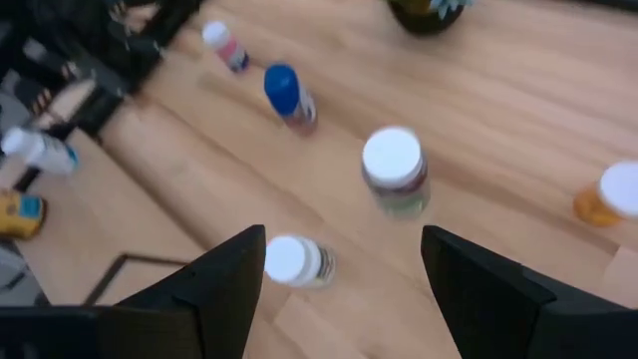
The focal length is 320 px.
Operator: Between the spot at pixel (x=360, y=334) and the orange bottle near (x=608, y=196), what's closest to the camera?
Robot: the orange bottle near (x=608, y=196)
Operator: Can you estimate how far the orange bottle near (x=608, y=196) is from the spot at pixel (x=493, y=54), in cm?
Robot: around 22.4 cm
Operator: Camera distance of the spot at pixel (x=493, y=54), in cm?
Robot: around 40.3 cm
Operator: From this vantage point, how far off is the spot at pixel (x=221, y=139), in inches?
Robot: around 19.7 in
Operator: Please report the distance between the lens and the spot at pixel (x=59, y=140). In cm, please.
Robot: around 55.4 cm
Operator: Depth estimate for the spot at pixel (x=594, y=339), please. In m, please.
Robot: around 0.049 m
